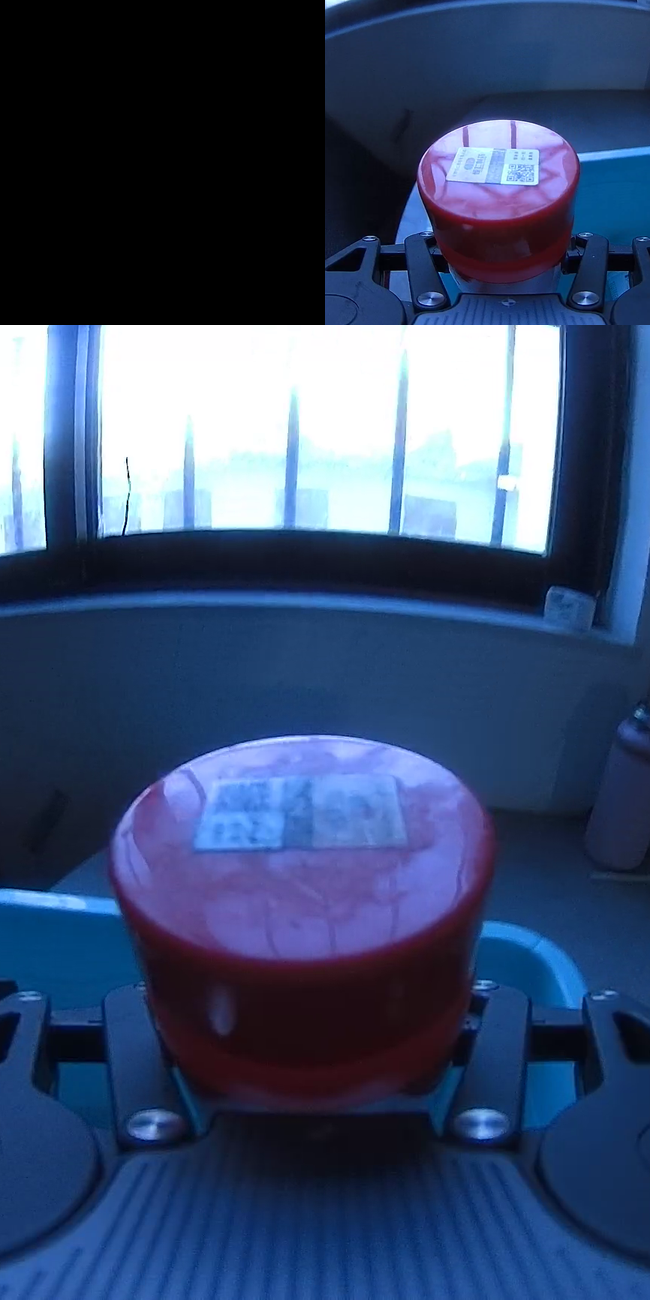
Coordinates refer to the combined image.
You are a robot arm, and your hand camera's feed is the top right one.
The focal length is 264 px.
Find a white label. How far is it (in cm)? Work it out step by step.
Location: (493, 166)
Edge pixels: (451, 164), (538, 167)
Span in pixels = √((538 − 451)² + (167 − 164)²) = 87 px
Physical span ≈ 2.6 cm
Distance from the camera = focal length × physical span ÷ span in pixels = 264 × 2.6 ÷ 87 = 7.9 cm
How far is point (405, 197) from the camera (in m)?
0.79
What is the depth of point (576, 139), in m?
0.54
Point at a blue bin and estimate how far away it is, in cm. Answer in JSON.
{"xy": [635, 183], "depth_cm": 26.6}
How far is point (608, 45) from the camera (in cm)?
57.8
